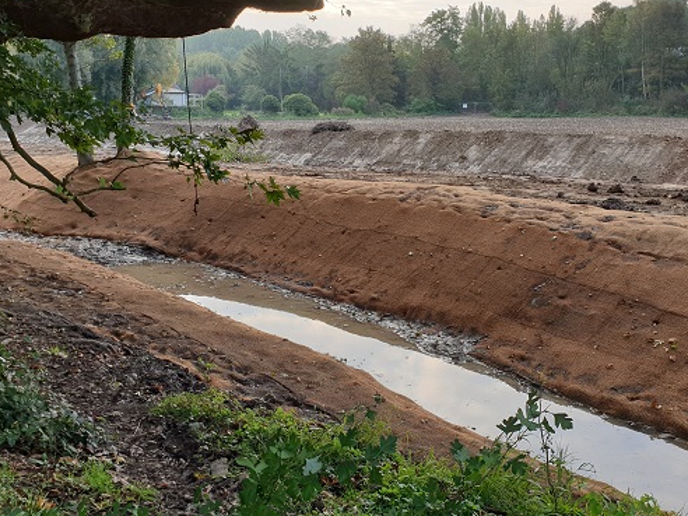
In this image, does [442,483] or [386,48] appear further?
[386,48]

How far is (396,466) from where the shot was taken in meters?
6.39

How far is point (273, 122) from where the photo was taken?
42.4 metres

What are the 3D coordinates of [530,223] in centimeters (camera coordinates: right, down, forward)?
(310, -58, 1329)

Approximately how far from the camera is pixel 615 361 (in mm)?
10000

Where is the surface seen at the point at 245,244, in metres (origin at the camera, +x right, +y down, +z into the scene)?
(-2.04, -0.29, 17.01)

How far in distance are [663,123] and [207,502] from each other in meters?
35.0

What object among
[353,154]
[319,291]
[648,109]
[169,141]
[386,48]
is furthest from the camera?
[386,48]

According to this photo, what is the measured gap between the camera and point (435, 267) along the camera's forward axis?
1347 cm

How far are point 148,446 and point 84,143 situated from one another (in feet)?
7.52

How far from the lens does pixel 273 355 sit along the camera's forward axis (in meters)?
9.66

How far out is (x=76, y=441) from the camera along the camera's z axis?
5740 millimetres

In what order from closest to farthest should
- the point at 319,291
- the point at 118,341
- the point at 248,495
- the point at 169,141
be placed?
the point at 248,495 → the point at 169,141 → the point at 118,341 → the point at 319,291

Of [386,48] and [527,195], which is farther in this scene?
[386,48]

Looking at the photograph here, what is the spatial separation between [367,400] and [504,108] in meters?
43.4

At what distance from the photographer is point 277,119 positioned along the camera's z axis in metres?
50.0

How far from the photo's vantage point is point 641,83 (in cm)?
4573

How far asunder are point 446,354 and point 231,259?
6793 mm

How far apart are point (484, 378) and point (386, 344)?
1.88 m

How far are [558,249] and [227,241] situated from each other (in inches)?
303

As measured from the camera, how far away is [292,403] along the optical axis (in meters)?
8.01

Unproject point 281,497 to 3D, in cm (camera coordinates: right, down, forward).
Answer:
(-24, 92, 315)
